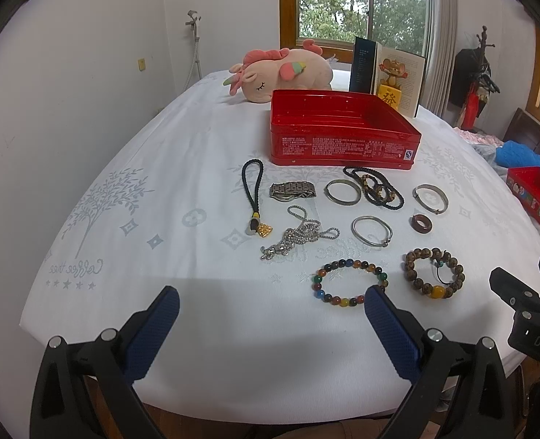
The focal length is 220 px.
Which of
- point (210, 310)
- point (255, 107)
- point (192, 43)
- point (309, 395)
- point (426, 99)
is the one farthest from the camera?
point (426, 99)

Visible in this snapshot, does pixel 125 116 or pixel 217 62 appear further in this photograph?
pixel 217 62

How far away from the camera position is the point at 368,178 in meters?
0.310

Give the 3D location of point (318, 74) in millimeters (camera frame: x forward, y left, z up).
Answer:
(530, -137, 413)

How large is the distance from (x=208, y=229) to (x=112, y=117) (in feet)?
4.223

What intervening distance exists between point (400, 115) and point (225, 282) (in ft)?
1.350

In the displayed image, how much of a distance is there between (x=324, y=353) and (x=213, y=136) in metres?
0.422

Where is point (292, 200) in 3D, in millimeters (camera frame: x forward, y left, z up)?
(283, -28, 24)

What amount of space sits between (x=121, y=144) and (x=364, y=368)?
1.529 meters

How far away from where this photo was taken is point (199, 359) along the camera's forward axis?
0.155m

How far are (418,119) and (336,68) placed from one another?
152.6 centimetres

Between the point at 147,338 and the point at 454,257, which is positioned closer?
the point at 147,338

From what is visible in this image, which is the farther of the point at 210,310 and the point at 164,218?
the point at 164,218

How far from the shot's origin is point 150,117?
1.383m

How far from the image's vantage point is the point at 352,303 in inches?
7.07

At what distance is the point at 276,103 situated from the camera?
1.538 feet

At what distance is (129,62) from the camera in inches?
38.32

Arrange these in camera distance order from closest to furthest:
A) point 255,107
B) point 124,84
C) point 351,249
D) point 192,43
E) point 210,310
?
point 210,310 < point 351,249 < point 255,107 < point 124,84 < point 192,43

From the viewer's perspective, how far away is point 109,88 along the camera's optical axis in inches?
34.51

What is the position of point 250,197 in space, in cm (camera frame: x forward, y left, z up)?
(28.6, 2.5, 2.8)

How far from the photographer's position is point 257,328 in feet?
0.571

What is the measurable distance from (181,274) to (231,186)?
14.5 cm

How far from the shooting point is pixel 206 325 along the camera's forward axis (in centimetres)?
17.7
